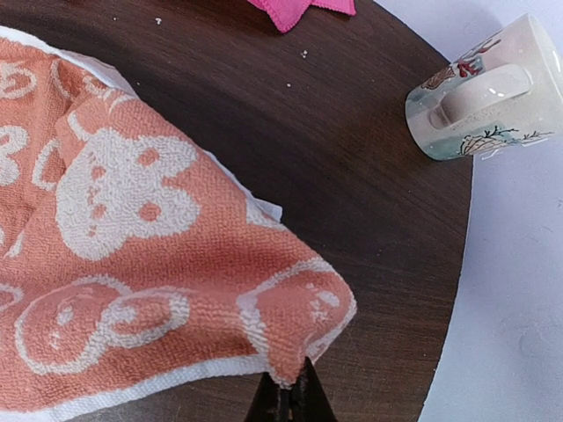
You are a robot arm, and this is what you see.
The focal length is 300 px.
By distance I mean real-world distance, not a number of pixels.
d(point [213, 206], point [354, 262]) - 12.5 cm
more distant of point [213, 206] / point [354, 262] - point [354, 262]
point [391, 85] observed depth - 24.4 cm
